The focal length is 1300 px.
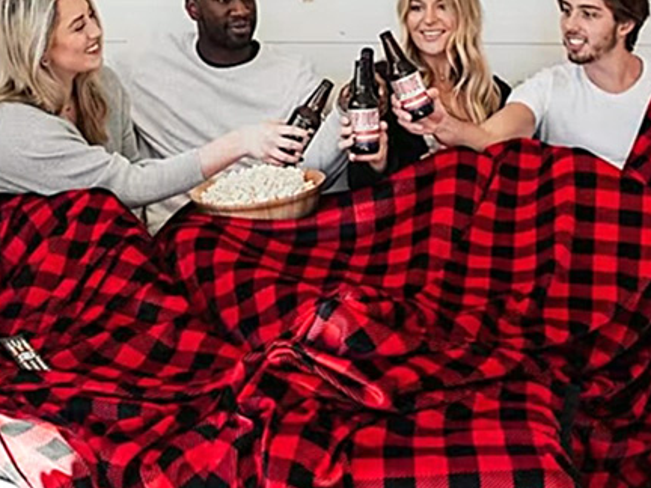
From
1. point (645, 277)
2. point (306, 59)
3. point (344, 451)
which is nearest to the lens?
point (344, 451)

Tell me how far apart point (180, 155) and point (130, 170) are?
4.1 inches

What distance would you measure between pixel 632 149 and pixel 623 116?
125 mm

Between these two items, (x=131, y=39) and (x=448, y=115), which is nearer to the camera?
(x=448, y=115)

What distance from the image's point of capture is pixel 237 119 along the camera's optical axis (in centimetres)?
275

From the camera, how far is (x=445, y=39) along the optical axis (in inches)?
104

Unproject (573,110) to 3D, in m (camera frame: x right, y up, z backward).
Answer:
(0.51, 0.27, -2.68)

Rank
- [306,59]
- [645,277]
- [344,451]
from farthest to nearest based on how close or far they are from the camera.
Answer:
1. [306,59]
2. [645,277]
3. [344,451]

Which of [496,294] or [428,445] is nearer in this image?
[428,445]

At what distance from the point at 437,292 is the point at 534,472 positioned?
18.9 inches

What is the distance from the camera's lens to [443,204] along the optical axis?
92.9 inches

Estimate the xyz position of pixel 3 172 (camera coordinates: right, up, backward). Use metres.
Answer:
(-0.60, 0.13, -2.43)

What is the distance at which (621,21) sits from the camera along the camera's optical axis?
264 centimetres

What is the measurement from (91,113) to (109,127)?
0.07 m

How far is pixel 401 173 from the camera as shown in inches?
94.9

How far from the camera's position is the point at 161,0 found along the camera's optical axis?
3000 mm

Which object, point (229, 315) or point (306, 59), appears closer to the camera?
point (229, 315)

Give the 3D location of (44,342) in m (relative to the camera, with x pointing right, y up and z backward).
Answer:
(-0.46, -0.16, -2.14)

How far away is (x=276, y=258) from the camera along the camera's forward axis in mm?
2323

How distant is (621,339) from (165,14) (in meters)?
1.40

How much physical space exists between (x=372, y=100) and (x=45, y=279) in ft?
2.29

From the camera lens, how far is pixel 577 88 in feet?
8.83

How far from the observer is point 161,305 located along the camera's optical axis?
2191mm
